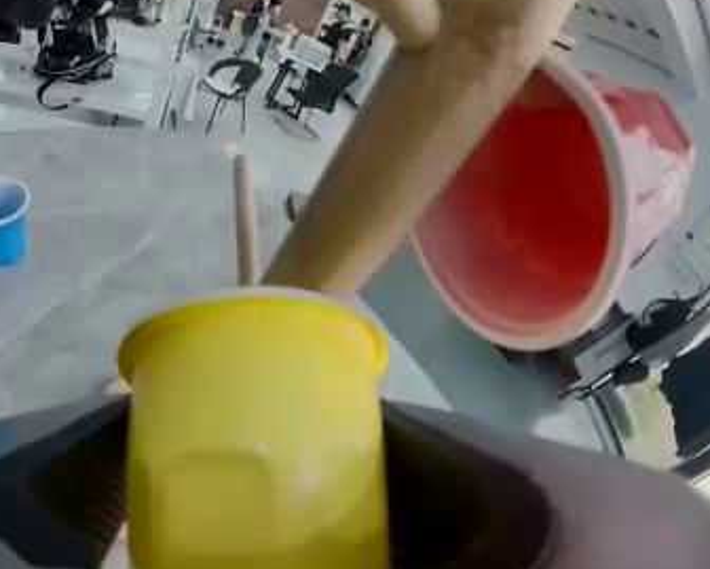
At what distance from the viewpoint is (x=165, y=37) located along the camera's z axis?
0.872 meters

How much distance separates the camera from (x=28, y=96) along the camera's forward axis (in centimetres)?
75.9

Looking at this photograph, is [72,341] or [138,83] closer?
[72,341]

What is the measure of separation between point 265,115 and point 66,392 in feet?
12.814

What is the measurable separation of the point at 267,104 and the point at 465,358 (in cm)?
369.6

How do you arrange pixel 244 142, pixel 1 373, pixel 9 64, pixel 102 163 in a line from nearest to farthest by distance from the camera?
pixel 1 373, pixel 102 163, pixel 9 64, pixel 244 142

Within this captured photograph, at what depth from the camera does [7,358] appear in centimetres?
17.1

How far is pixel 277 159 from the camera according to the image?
2.796 metres

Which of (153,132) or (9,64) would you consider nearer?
(153,132)

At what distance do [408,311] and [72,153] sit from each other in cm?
181.5

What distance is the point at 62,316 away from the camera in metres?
0.224

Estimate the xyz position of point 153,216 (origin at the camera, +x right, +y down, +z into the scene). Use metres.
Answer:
(-0.270, -0.089, 0.364)

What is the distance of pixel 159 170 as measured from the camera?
16.72 inches

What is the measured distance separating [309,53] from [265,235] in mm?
3950

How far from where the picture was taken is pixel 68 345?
0.216 m

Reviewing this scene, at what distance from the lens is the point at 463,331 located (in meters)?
2.159

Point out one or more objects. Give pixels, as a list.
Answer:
- yellow cup (256, 441)

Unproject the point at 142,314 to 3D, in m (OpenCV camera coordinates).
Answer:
(-0.218, 0.037, 0.283)
